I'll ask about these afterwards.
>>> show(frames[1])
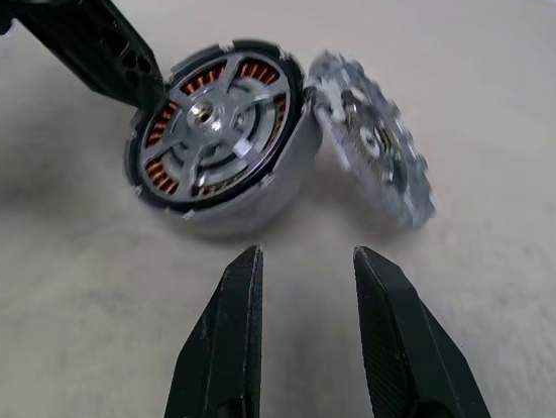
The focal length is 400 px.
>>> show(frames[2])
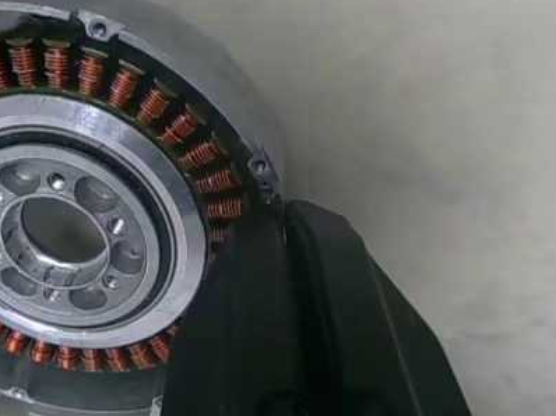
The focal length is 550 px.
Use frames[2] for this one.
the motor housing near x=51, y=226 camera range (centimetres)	11.0
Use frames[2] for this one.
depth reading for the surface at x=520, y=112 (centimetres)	10.3
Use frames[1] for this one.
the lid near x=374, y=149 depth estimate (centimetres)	14.8
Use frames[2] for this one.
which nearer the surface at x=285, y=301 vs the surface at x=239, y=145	surface at x=285, y=301
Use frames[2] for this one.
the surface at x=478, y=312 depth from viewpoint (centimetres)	12.1
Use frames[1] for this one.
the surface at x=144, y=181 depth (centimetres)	15.8
